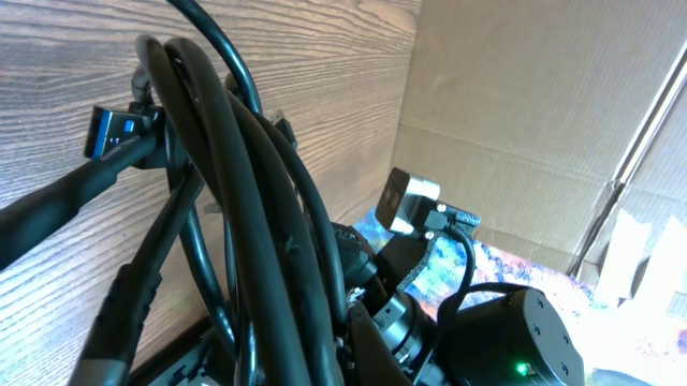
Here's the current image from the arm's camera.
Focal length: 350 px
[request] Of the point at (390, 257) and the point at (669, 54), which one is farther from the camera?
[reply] The point at (669, 54) lies farther out.
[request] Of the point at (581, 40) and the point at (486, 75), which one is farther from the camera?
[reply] The point at (486, 75) lies farther out.
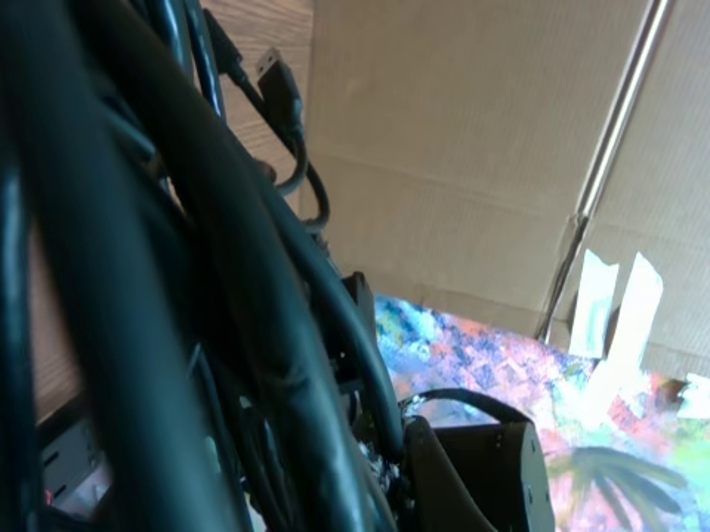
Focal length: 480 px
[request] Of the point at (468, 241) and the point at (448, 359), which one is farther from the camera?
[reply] The point at (448, 359) lies farther out.
